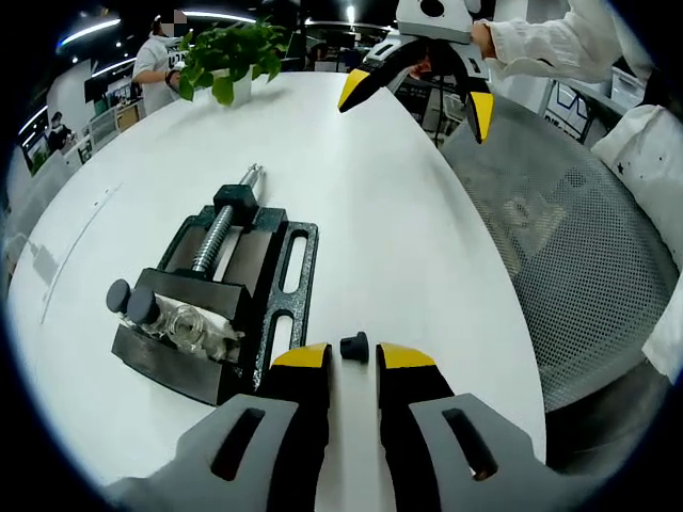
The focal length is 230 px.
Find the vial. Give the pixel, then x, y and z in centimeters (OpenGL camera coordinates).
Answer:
(192, 323), at (-7.1, -3.4, -8.0)

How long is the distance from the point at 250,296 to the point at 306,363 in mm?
49

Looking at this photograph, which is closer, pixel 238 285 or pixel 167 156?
pixel 238 285

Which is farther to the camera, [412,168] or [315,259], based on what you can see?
[412,168]

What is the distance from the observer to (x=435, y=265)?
18.4cm

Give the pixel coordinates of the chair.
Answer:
[576, 246]

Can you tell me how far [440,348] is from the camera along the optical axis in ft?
0.443

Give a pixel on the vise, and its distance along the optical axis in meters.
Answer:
(213, 309), 0.091 meters

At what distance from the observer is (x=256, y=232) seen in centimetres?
15.2

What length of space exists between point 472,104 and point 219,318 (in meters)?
0.221

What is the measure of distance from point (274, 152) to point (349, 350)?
11.25 inches

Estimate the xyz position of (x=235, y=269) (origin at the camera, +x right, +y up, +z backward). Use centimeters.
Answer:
(-7.2, -1.3, -12.9)

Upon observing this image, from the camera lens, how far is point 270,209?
0.175 m

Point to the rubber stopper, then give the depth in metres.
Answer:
(354,346), 0.121 metres

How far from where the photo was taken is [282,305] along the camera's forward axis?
13.7cm

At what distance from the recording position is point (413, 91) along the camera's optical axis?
87.04 inches

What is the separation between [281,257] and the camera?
16.2cm

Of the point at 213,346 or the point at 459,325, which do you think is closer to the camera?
the point at 213,346

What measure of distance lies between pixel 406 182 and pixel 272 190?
0.524 feet

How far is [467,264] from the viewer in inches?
7.46

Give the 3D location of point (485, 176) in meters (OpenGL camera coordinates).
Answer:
(0.195, 0.105, -0.272)
